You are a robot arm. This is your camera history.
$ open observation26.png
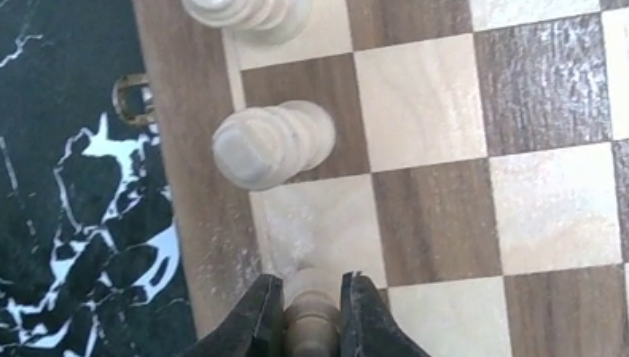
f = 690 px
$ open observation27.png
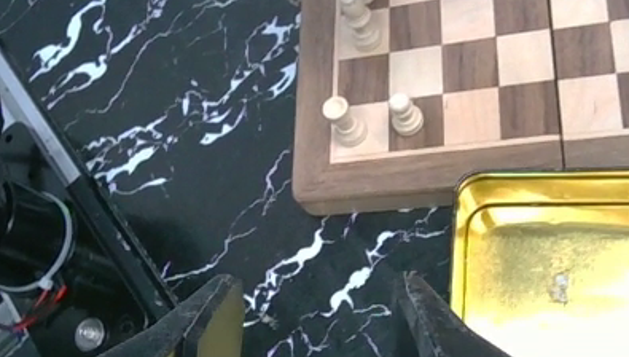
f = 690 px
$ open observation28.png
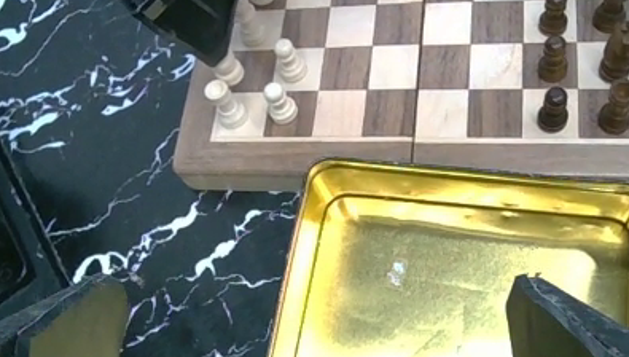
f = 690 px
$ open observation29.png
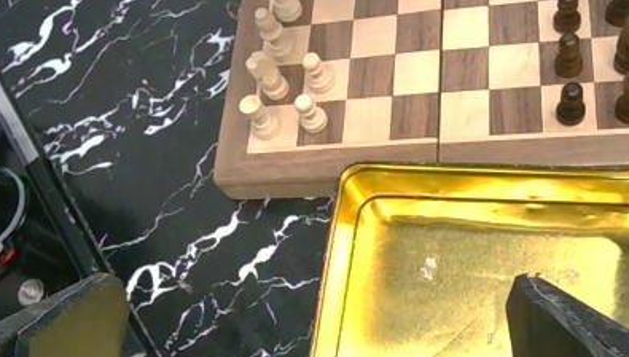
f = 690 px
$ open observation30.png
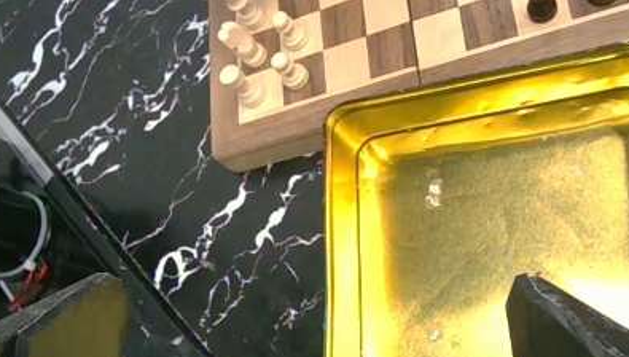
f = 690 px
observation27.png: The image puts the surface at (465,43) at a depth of 37.6 centimeters.
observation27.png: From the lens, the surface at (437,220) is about 37.1 centimeters away.
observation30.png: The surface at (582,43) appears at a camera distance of 36.3 centimeters.
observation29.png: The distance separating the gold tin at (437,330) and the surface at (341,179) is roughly 9.9 centimeters.
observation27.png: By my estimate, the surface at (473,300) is 34.5 centimeters from the camera.
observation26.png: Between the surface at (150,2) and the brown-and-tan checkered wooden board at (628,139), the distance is 12.5 centimeters.
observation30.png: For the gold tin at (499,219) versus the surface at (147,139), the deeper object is the surface at (147,139).
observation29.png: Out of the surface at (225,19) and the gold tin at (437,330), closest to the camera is the gold tin at (437,330).
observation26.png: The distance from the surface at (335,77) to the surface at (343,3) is 1.8 centimeters.
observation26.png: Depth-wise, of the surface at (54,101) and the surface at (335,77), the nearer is the surface at (335,77).
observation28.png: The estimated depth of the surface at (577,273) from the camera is 35.2 centimeters.
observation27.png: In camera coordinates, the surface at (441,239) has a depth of 36.7 centimeters.
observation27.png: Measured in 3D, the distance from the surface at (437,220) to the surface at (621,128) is 10.4 centimeters.
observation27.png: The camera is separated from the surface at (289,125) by 42.7 centimeters.
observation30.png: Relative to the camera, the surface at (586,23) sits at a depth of 36.5 centimeters.
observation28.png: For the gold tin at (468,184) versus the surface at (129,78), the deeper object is the surface at (129,78).
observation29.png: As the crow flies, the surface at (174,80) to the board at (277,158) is 13.4 centimeters.
